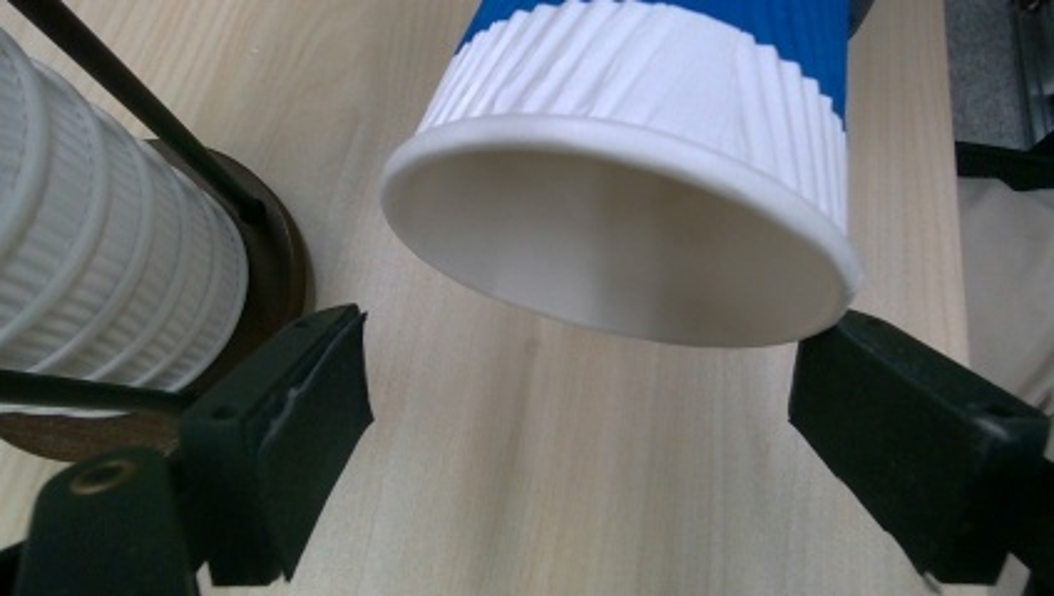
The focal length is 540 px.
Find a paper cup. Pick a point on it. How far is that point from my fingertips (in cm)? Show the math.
Where the fingertips would meet: pixel (573, 333), depth ≈ 11.4 cm
Paper cup: pixel (602, 112), depth ≈ 6.2 cm
Forward = object depth − fingertip depth = 6.2 − 11.4 = -5.2 cm
Right of the fingertips ≈ -0.1 cm
Down from the fingertips ≈ -2.9 cm
Distance = √(forward² + right² + down²) = √((-5.2)² + (-0.1)² + (-2.9)²) = 6.0 cm
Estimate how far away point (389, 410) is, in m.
0.17
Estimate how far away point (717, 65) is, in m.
0.07
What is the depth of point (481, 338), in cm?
18.2
